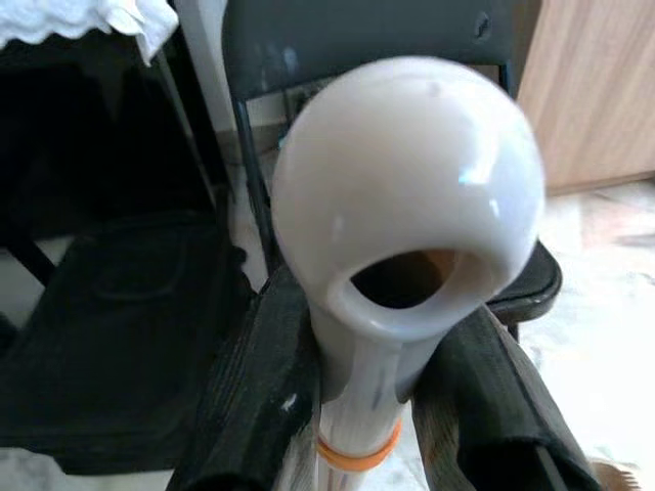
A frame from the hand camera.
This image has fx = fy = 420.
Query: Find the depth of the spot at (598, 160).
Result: Approximately 109.4 cm.
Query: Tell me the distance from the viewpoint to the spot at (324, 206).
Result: Approximately 5.7 cm.
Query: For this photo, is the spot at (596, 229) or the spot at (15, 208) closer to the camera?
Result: The spot at (15, 208).
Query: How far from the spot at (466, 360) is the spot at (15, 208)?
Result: Approximately 98.2 cm.
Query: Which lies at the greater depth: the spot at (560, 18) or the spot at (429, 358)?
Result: The spot at (560, 18).
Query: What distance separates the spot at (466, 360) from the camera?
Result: Approximately 6.3 cm.
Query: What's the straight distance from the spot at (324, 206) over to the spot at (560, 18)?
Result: Approximately 99.2 cm.
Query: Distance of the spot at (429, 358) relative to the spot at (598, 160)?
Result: Approximately 127.1 cm.
